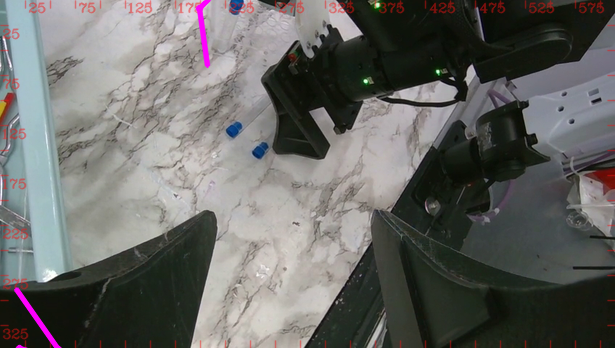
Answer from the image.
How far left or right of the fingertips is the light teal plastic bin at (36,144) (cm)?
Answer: That's 13.5 cm to the left.
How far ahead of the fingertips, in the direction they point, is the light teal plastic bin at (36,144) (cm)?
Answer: Around 3.7 cm forward.
